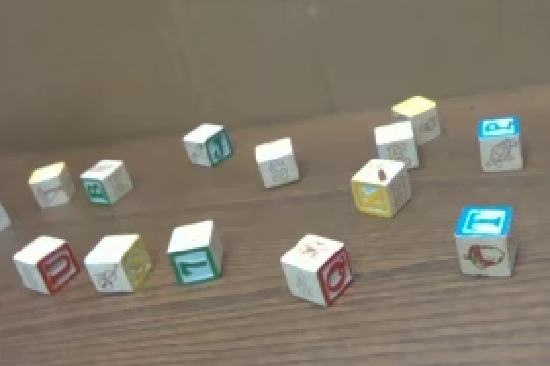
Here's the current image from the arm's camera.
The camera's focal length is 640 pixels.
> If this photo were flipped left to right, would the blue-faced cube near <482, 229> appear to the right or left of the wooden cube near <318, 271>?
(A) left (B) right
A
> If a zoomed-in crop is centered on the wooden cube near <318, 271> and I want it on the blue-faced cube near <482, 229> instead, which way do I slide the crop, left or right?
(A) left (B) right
B
